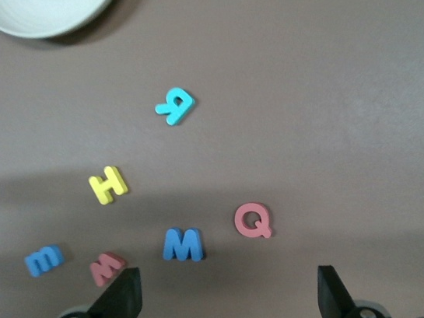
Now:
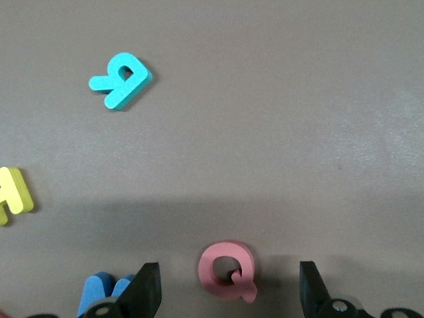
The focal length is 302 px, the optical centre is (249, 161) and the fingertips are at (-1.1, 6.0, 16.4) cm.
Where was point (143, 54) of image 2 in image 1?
[188, 87]
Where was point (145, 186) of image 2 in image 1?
[196, 172]
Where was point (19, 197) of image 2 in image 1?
[119, 184]
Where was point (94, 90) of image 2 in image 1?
[159, 113]
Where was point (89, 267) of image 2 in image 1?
[167, 225]
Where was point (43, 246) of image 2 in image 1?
[137, 214]
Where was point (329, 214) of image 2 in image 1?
[314, 182]
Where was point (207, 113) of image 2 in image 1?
[232, 122]
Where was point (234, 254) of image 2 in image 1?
[256, 210]
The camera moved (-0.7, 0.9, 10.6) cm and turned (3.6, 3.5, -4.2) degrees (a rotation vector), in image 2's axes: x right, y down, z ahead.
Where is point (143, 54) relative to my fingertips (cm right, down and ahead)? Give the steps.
In image 1: (188, 87)
Lens distortion: small
Without the rotation = (188, 87) rotated by (-3.6, -3.5, 4.2) degrees = (174, 101)
Shift in y = 101 - 54 = 47 px
Pixels from centre = 101 - 161 = -60 px
Depth = (focal length * move down - pixels from centre * move ahead) / shift = (302 * 0.9 - (-60) * 10.6) / 47 = (271.8 - (-636)) / 47 = 907.8 / 47 = 19.3 cm
Right of the camera = (x - centre x) * depth / focal length = (143 - 249) * 19.3 / 302 = -6.8 cm
Down from the camera = (y - centre y) * depth / focal length = (54 - 161) * 19.3 / 302 = -6.8 cm
Offset = (right, down, depth) - fingertips = (-6.8, -6.8, 19.3) - (-1.1, 6.0, 16.4) = (-5.7, -12.8, 2.9) cm
Between the fingers? no
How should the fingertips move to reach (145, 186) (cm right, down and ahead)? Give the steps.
In image 1: (196, 172)
Lens distortion: small
Without the rotation = (196, 172) rotated by (-3.6, -3.5, 4.2) degrees = (175, 187)
Shift in x = 175 - 145 = 30 px
Pixels from centre = 175 - 249 = -74 px
Depth = (focal length * move right - pixels from centre * move ahead) / shift = (302 * (-0.7) - (-74) * 10.6) / 30 = (-211.4 - (-784.4)) / 30 = 573 / 30 = 19.1 cm
Right of the camera = (x - centre x) * depth / focal length = (145 - 249) * 19.1 / 302 = -6.6 cm
Down from the camera = (y - centre y) * depth / focal length = (186 - 161) * 19.1 / 302 = 1.6 cm
Offset = (right, down, depth) - fingertips = (-6.6, 1.6, 19.1) - (-1.1, 6.0, 16.4) = (-5.5, -4.4, 2.7) cm
Between the fingers? no
